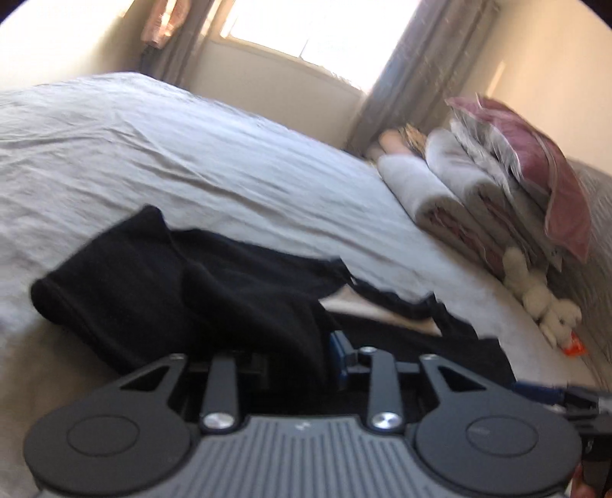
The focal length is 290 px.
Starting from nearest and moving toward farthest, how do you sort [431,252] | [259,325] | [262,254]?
[259,325] → [262,254] → [431,252]

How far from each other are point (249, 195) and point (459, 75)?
102.93 inches

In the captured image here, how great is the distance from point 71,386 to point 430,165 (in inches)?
44.30

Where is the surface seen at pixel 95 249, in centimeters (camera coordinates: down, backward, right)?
(-1.2, -13.7, -12.3)

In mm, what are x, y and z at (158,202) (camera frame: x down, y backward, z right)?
(-74, -279, -157)

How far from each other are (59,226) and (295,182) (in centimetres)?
44.4

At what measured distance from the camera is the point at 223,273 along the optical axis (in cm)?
22.2

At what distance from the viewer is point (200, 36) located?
5.376 feet

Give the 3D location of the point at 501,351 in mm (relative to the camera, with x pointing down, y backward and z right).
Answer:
(113, -315, 277)

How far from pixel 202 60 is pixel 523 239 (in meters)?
2.546

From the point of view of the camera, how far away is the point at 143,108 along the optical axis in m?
0.615

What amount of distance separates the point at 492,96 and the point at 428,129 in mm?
713

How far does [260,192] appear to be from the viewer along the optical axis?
0.425 meters

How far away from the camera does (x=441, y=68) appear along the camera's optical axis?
70.74 inches

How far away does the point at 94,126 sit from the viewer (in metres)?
0.375

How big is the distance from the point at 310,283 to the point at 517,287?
27.25 inches

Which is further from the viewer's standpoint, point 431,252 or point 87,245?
point 431,252

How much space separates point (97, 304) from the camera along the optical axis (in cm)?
12.0

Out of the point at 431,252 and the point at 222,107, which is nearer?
the point at 431,252

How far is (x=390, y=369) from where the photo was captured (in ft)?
0.288

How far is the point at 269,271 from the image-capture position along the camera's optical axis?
25.7 cm

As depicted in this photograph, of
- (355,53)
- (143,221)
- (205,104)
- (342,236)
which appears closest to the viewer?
(143,221)

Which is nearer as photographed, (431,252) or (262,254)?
(262,254)
